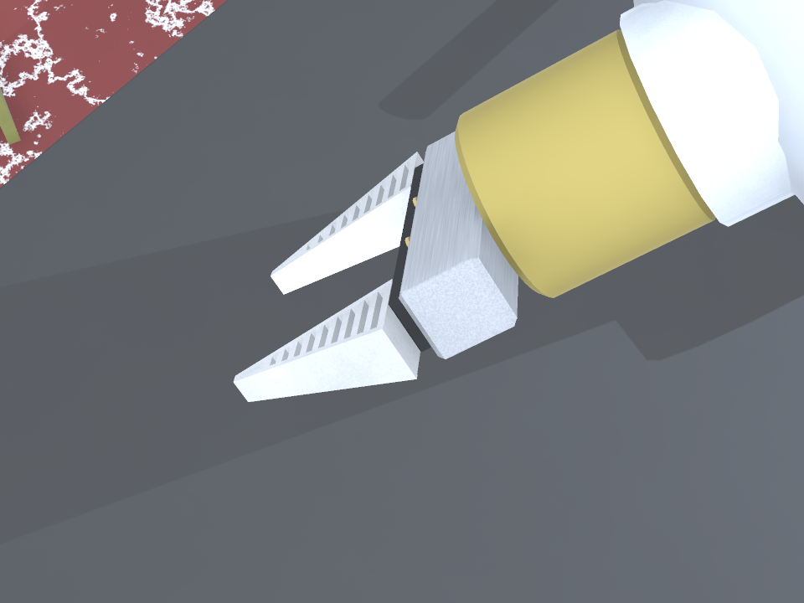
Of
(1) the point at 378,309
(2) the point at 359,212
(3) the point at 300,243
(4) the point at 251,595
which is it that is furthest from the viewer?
(3) the point at 300,243

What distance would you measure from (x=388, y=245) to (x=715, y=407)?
0.363m

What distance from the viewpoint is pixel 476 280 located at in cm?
48.1

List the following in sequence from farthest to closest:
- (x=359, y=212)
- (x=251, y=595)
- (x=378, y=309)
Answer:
(x=251, y=595) > (x=359, y=212) > (x=378, y=309)

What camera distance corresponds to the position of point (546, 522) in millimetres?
858

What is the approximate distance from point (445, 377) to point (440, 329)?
1.336ft

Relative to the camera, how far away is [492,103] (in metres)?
0.518

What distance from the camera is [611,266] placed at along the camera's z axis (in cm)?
51.8

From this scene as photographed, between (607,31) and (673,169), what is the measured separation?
1.758ft

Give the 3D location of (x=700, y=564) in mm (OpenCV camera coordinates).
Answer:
(170, 150, 848)

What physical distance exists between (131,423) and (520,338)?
239 millimetres

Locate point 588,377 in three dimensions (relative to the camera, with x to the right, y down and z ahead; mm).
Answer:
(112, 46, 896)

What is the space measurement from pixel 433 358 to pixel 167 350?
0.161 m

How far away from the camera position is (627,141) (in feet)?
1.590

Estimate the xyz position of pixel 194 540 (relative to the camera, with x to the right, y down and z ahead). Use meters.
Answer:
(-0.119, 0.137, 0.854)

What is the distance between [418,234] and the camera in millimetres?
520

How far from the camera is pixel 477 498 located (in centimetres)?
86.4

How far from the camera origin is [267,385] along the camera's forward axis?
20.62 inches

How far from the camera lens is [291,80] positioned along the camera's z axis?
0.983m

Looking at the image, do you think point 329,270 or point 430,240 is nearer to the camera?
point 430,240

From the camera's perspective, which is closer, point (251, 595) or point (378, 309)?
point (378, 309)

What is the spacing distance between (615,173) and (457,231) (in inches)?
2.21
